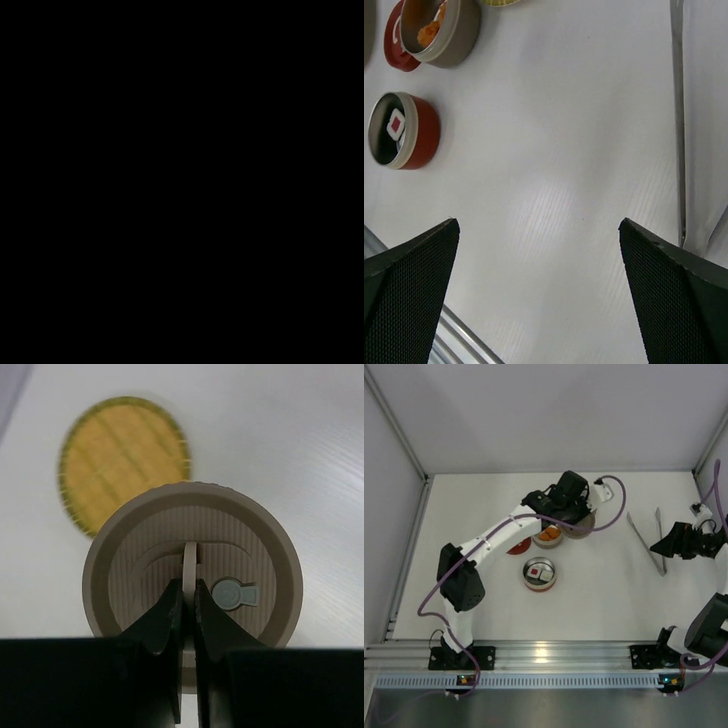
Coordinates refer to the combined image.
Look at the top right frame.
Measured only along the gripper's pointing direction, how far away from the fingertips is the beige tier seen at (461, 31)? 316 millimetres
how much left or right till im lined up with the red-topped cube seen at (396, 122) left by 225 millimetres
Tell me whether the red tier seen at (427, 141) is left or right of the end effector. left
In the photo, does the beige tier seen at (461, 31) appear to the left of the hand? yes
